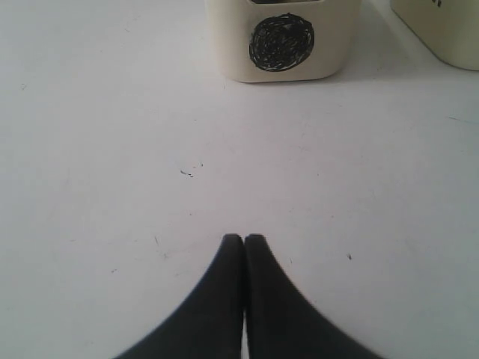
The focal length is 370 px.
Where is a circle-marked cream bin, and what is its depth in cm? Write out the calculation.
Location: (292, 40)
Endpoints: (213, 41), (350, 41)
Apparent size = 350 - 213 = 137 px
Physical size ≈ 14.9 cm
Distance = focal length × physical size / apparent size = 370 × 14.9 / 137 = 40.2 cm
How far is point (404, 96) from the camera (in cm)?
39.9
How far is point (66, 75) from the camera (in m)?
0.460
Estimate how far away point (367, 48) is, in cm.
47.9
